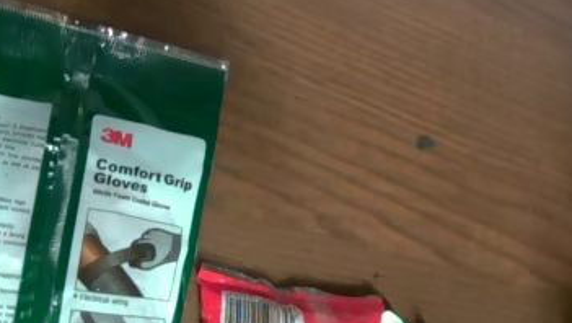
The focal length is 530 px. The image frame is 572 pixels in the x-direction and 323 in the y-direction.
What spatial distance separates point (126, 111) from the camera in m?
0.260

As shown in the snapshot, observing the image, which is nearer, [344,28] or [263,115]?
[263,115]

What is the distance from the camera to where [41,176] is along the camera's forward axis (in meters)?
0.234

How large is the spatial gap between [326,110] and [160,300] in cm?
15.6

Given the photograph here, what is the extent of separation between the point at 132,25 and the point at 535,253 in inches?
12.61

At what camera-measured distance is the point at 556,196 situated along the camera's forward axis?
423mm

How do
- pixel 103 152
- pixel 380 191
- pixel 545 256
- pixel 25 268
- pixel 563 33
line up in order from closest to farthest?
pixel 25 268
pixel 103 152
pixel 380 191
pixel 545 256
pixel 563 33

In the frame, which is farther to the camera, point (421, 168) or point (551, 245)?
point (551, 245)

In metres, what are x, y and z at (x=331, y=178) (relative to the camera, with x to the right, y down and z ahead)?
(0.026, 0.011, 0.329)

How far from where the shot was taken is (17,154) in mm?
231

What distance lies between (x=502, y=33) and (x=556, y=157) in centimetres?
10.2

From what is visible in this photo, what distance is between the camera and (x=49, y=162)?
237 millimetres

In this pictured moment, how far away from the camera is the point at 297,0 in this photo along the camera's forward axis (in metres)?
0.339

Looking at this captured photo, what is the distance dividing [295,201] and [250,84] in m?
0.073

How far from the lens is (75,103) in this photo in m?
0.248

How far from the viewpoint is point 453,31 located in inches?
15.71

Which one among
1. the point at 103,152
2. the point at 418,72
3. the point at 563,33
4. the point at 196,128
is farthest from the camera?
the point at 563,33

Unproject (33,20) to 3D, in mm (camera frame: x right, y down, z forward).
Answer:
(-121, -68, 246)

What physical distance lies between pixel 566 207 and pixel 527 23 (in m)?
0.144

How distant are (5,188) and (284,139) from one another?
0.514 ft

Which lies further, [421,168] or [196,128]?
[421,168]

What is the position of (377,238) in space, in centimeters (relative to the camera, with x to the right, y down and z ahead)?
(5.6, 4.9, 33.8)

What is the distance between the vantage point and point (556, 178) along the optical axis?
1.397 feet
